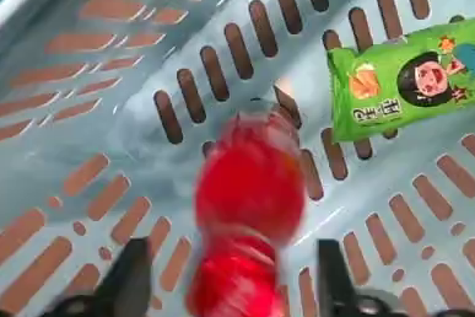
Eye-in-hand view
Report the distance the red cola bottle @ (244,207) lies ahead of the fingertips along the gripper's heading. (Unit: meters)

0.041 m

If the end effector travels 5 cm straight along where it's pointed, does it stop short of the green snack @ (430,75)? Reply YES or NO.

YES

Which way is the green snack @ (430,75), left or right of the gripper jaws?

Right

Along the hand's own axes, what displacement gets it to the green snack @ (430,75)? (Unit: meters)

Right 0.106 m / up 0.049 m / forward 0.127 m

